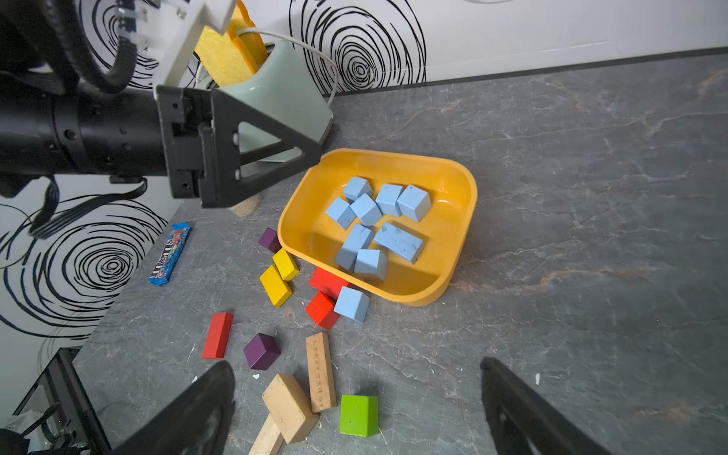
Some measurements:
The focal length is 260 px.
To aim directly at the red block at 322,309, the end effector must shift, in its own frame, down.
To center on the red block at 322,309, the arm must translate left.
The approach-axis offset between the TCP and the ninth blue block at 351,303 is 16.8 centimeters.
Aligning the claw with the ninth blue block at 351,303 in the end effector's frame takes 0.7 centimeters to the left and 12.2 centimeters down.
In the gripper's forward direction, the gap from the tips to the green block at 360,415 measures 7.9 centimeters.
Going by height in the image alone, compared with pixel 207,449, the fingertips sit higher.
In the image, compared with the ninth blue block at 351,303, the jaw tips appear lower.
